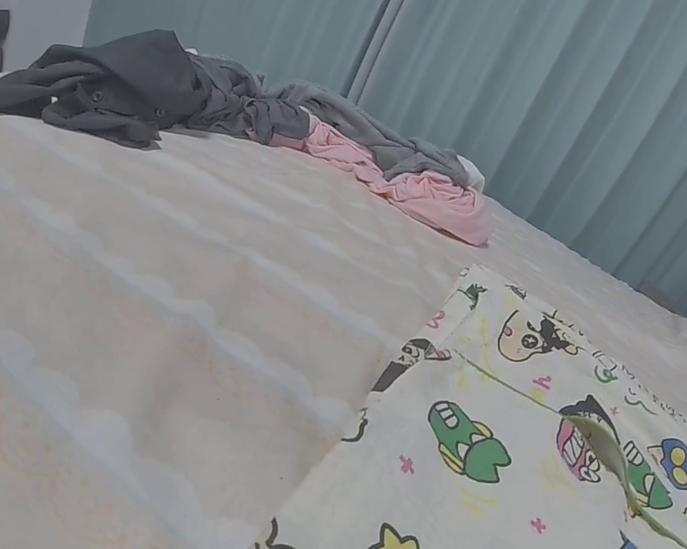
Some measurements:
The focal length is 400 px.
- Judging from the image, how far is the spot at [568, 88] from the spot at [206, 523], in centimetres?
- around 164.6 cm
- Figure out whether the spot at [219, 197] or the spot at [318, 480] is nearer the camera.
- the spot at [318, 480]
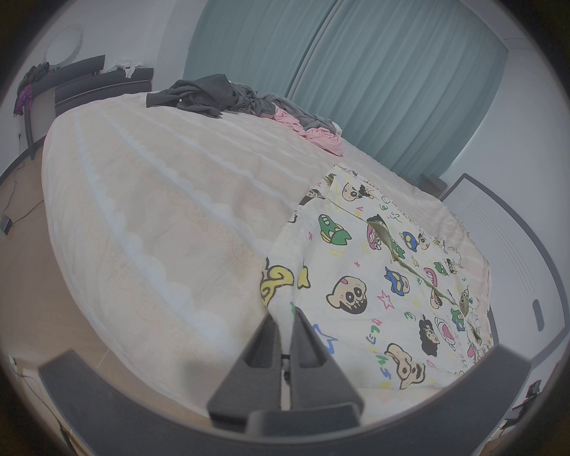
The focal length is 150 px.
- Judging from the image, how far is the spot at [418, 202] from the spot at [269, 169], in centimetres?
- around 77.0 cm
- Figure out whether the spot at [384, 283] or the spot at [269, 169] is nearer the camera.
- the spot at [384, 283]
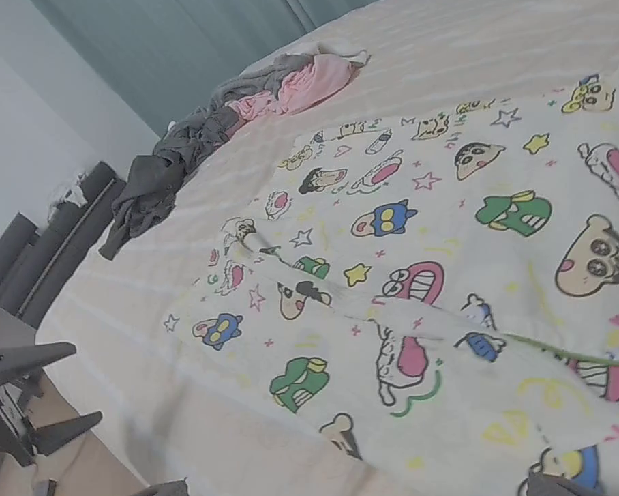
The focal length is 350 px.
- Judging from the image, how far is the spot at [568, 25] from the spot at [40, 357], in centimetres?
- around 68.9 cm
- Figure out whether the spot at [40, 357] or the spot at [423, 432] is nearer the camera.
- the spot at [423, 432]
